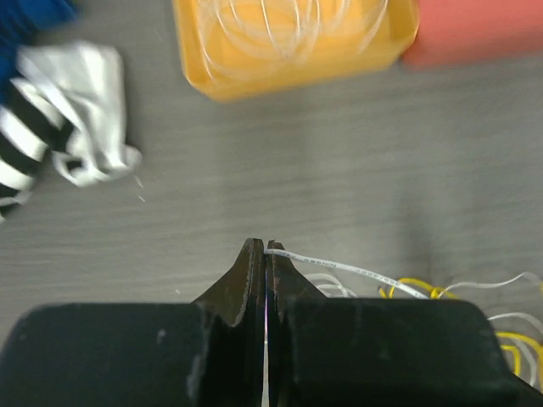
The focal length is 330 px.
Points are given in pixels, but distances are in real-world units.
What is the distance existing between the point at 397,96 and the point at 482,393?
0.314m

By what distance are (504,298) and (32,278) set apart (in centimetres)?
48.3

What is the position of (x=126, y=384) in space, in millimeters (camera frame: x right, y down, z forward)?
(-13, 16, 29)

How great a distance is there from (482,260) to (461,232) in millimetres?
34

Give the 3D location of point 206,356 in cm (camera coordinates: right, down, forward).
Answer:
(-0.6, 1.5, 3.2)

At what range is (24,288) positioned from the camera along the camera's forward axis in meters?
0.360

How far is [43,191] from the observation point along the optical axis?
34.7 cm

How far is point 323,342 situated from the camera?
31 millimetres

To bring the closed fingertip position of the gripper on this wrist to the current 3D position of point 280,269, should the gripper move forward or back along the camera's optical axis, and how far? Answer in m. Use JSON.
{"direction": "back", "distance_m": 0.048}

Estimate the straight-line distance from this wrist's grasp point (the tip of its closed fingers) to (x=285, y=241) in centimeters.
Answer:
17.9

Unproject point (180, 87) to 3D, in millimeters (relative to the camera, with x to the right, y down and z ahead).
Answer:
(-89, -114, 323)

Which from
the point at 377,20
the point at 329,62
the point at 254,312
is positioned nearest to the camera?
the point at 254,312

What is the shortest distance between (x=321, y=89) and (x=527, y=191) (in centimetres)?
21.0

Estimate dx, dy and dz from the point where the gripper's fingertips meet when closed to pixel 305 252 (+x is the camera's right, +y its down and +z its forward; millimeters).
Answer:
(35, 28, 177)

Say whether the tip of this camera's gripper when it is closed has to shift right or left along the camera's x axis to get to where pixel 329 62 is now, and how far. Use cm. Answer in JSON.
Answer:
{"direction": "right", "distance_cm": 4.9}

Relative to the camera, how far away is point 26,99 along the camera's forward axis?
0.290 meters

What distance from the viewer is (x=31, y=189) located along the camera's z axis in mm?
348

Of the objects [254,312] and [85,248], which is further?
[85,248]

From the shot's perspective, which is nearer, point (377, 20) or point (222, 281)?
point (222, 281)

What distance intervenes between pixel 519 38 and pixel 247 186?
250 millimetres

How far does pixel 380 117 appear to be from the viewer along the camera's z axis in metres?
0.307

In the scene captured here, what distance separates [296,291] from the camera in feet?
0.277

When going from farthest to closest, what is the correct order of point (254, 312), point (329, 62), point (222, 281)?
point (329, 62) → point (222, 281) → point (254, 312)

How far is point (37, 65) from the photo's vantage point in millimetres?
308

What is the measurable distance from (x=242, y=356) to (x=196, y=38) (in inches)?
12.42

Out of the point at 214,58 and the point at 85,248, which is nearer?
the point at 214,58

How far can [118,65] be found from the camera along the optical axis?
12.28 inches
